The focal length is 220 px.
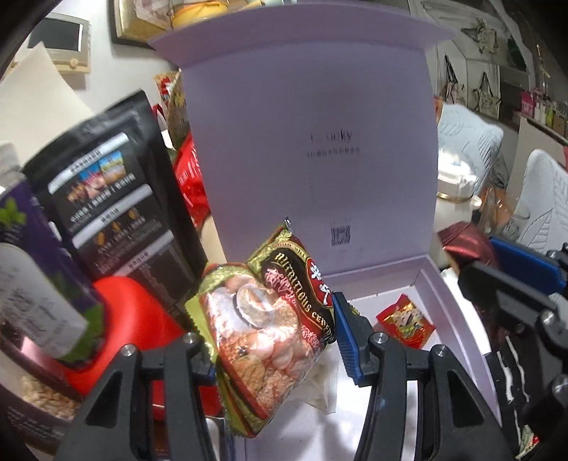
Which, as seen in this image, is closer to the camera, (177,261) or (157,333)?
(157,333)

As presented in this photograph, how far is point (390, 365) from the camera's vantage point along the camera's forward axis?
5.7cm

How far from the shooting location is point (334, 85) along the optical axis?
5.39 inches

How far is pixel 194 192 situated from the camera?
28.8cm

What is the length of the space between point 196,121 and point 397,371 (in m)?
0.20

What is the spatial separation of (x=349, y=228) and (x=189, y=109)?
17.6cm

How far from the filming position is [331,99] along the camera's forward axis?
0.14 meters

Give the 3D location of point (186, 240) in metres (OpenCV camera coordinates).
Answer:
(-0.098, 0.001, 0.207)

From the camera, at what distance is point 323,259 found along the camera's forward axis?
211mm

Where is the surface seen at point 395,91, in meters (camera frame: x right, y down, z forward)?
(0.096, -0.127, 0.136)

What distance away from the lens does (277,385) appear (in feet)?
0.21

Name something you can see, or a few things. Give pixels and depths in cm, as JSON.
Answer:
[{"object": "cereal packet", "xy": [269, 330], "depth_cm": 7.0}, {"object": "open lilac box", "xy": [457, 319], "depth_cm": 15.7}]

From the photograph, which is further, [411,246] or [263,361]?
[411,246]

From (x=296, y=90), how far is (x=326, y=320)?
0.523ft

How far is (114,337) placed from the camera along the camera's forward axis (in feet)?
0.29

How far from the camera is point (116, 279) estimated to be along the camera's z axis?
12.4 centimetres

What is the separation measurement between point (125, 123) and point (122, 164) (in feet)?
0.12

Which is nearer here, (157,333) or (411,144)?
(157,333)
